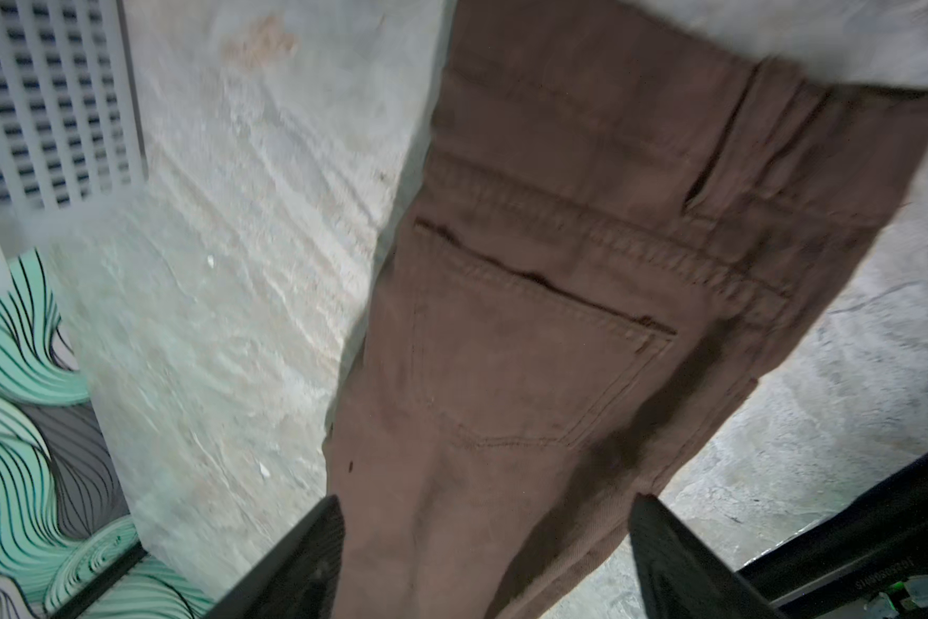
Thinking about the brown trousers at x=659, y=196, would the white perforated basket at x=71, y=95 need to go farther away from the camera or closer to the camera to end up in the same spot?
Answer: closer
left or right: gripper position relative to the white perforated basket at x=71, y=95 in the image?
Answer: right
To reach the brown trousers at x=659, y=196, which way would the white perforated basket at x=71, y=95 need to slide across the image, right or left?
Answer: right
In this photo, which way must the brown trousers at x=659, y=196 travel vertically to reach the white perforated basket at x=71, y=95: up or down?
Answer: up
